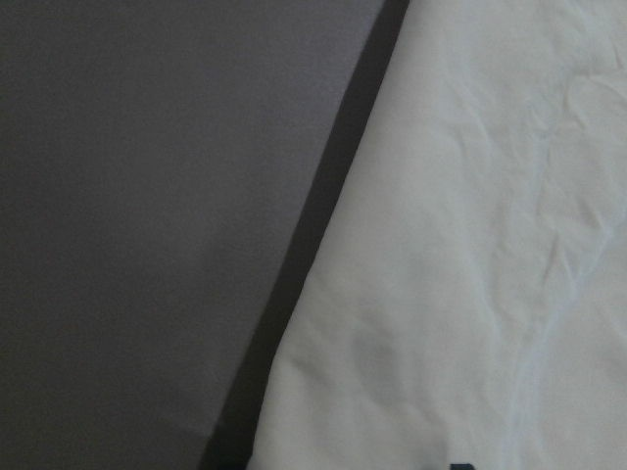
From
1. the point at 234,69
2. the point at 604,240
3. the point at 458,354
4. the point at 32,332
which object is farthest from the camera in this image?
the point at 604,240

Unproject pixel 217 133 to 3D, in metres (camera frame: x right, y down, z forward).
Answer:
(-0.031, -0.034, 0.148)

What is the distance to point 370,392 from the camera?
0.511 ft

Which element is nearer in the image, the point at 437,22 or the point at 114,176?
the point at 114,176

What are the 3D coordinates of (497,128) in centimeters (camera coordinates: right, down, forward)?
(7.7, -4.6, 19.3)

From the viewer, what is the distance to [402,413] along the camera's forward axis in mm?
159

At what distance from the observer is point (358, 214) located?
162 mm

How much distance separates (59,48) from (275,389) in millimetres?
120

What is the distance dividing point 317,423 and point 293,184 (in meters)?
0.080

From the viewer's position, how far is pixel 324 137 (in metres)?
0.165

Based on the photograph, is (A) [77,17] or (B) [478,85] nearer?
(A) [77,17]

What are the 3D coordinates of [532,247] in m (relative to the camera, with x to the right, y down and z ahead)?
(0.096, 0.004, 0.200)

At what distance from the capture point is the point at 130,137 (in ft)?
0.449

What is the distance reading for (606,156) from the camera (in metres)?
0.220

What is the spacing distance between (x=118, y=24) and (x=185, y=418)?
0.121m

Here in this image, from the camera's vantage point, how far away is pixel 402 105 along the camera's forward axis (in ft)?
0.565

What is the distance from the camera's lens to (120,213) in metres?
0.135

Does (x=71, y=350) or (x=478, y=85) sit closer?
(x=71, y=350)

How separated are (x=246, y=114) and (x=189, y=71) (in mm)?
22

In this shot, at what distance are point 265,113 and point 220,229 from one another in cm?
4.3

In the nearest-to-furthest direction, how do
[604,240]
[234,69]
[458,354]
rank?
1. [234,69]
2. [458,354]
3. [604,240]

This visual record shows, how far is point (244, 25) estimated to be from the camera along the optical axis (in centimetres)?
15.3

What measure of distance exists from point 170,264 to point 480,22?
0.515ft
